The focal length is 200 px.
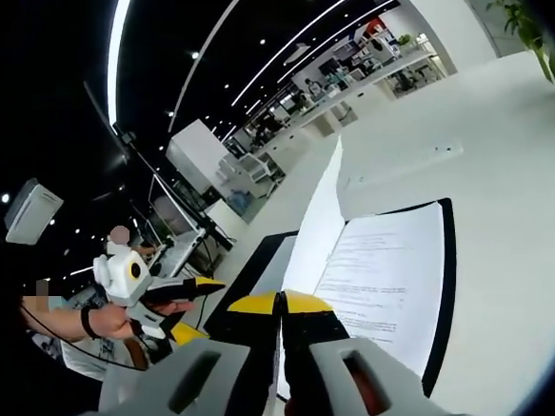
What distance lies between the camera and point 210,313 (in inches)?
17.85

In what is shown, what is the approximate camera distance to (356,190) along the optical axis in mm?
438

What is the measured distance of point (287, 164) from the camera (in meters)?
3.033

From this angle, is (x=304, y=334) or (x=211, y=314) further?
(x=211, y=314)

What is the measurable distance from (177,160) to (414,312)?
514.4 centimetres

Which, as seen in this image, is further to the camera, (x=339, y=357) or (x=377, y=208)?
(x=377, y=208)

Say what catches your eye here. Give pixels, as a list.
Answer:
- sheet (318, 234)

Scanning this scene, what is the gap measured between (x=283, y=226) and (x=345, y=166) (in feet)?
0.867

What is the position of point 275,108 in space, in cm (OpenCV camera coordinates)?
(-4.9, -270.2, 502.1)

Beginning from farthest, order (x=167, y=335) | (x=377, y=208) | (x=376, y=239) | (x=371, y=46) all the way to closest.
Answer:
(x=371, y=46), (x=377, y=208), (x=376, y=239), (x=167, y=335)

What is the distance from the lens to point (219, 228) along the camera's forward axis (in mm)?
819

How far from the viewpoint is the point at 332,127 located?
304.8cm

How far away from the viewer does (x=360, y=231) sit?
309 mm

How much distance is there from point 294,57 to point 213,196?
478.9cm

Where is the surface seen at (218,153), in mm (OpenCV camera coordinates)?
(-1428, -1312, 4597)

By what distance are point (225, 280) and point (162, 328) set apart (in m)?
0.375

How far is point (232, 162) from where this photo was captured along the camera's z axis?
3863 millimetres

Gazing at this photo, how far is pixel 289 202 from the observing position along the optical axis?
688 mm
